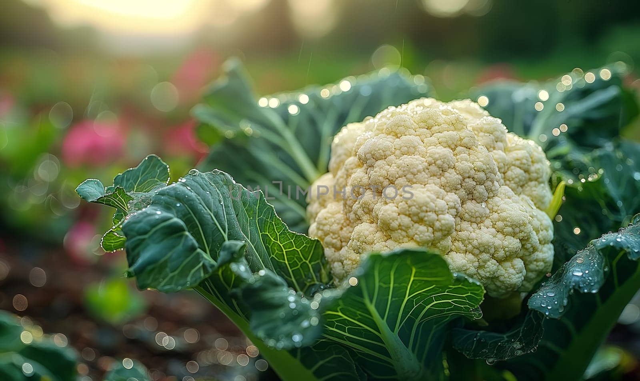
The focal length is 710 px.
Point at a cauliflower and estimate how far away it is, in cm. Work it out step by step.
Location: (438, 194)
Edges: (323, 175), (545, 213)
Span in the image = √((545 - 323)² + (213 - 175)²) = 225 px
Real span ≈ 15.0 cm
Depth = focal length × real span / span in the image = 710 × 15.0 / 225 = 47.3 cm
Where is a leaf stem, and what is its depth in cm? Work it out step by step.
Location: (295, 148)
Edges: (271, 112), (315, 180)
Span in the image = √((315 - 271)² + (180 - 112)²) = 81 px
Real span ≈ 6.7 cm
Depth = focal length × real span / span in the image = 710 × 6.7 / 81 = 58.7 cm
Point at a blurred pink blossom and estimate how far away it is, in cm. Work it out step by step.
Location: (93, 143)
Edges: (62, 150), (124, 136)
Span in the image = √((124 - 62)² + (150 - 136)²) = 64 px
Real span ≈ 8.2 cm
Depth = focal length × real span / span in the image = 710 × 8.2 / 64 = 91.0 cm
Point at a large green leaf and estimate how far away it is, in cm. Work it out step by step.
Location: (289, 130)
Edges: (200, 165), (429, 88)
Span in the image = √((429 - 200)² + (165 - 88)²) = 242 px
Real span ≈ 20.3 cm
Depth = focal length × real span / span in the image = 710 × 20.3 / 242 = 59.6 cm
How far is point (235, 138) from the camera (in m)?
0.576
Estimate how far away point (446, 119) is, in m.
0.480
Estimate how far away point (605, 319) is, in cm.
49.7
